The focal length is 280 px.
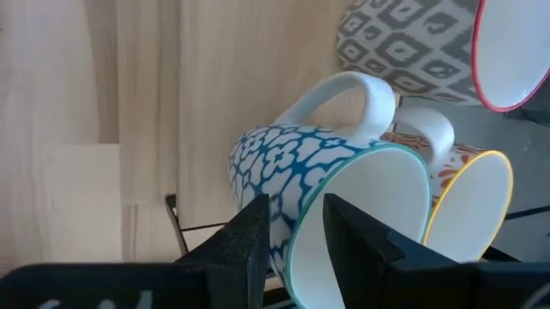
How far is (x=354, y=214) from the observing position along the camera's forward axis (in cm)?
8.5

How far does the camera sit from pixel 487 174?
0.572 feet

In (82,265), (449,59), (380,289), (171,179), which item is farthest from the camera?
(171,179)

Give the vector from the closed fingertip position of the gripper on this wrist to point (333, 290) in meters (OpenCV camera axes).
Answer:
(0.016, 0.041, 0.012)

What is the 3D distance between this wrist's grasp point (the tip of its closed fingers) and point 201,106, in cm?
10.8

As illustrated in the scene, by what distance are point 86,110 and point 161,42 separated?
0.071m

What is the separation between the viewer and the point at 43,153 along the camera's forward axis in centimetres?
18.6

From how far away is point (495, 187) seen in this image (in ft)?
0.589

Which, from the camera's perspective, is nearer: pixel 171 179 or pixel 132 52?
pixel 132 52

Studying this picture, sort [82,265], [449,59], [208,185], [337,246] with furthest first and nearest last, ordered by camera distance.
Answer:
[208,185] → [449,59] → [337,246] → [82,265]

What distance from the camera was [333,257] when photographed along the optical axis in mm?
94

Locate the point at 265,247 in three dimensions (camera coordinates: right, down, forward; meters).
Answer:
(-0.003, 0.029, 0.086)

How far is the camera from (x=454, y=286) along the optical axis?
4.1 centimetres

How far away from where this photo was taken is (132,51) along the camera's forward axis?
193 millimetres

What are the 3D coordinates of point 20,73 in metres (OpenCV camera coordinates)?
(-0.156, -0.051, 0.169)

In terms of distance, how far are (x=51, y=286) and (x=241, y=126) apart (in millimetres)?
168

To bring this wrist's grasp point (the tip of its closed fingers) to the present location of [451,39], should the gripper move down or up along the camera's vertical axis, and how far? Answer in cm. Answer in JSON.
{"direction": "up", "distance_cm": 7.3}

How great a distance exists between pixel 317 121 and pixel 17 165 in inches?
8.38

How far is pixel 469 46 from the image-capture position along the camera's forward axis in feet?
0.403

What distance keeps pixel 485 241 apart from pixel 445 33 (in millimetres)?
150

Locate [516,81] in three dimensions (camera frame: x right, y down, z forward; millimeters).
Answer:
(140, -43, 157)

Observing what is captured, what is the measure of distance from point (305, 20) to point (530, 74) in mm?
140

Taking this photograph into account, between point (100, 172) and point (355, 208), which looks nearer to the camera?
point (355, 208)

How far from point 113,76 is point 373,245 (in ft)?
0.658

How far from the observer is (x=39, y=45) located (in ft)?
0.554

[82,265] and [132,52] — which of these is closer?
[82,265]

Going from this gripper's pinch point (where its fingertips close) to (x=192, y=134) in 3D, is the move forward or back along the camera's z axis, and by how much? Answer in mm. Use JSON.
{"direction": "forward", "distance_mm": 78}
